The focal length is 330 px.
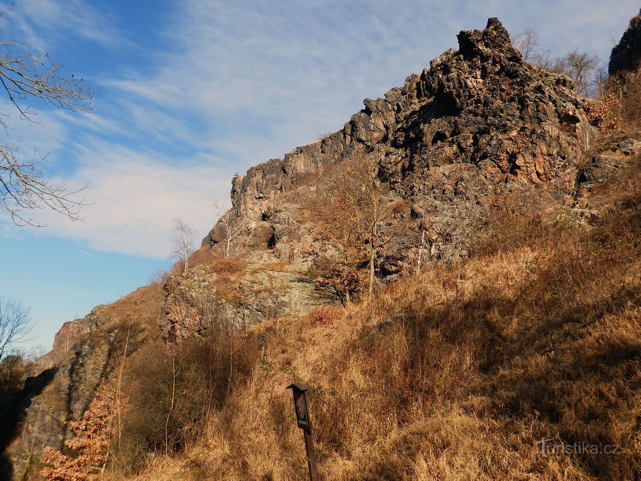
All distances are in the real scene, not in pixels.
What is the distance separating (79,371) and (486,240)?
24.9 m

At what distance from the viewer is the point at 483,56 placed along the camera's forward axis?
61.7 feet

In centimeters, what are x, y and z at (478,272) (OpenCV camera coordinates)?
(534, 106, 1110)

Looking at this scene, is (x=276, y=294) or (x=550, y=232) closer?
(x=550, y=232)

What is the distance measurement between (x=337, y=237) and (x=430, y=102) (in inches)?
471

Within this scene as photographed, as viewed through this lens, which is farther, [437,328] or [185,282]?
[185,282]

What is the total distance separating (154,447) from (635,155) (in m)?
21.2

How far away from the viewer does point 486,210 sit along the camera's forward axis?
15.0 metres

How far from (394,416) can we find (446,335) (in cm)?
263

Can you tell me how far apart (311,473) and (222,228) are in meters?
62.3

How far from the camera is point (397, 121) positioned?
29580 millimetres

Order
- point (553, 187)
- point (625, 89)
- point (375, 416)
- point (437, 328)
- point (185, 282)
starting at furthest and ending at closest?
point (625, 89)
point (185, 282)
point (553, 187)
point (437, 328)
point (375, 416)

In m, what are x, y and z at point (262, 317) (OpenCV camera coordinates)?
(-2.68, 3.61, 15.62)

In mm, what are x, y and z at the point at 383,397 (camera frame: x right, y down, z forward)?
(1410, 3478, 7367)

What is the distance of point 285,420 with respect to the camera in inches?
320

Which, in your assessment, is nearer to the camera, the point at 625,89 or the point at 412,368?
the point at 412,368

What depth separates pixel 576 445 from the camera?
4181mm

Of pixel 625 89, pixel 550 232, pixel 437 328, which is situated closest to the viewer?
pixel 437 328

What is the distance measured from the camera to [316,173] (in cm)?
6370

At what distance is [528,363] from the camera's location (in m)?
6.16

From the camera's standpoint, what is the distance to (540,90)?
16800 millimetres

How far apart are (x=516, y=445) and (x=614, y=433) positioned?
1.14m

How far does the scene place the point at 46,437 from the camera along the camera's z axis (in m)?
19.6
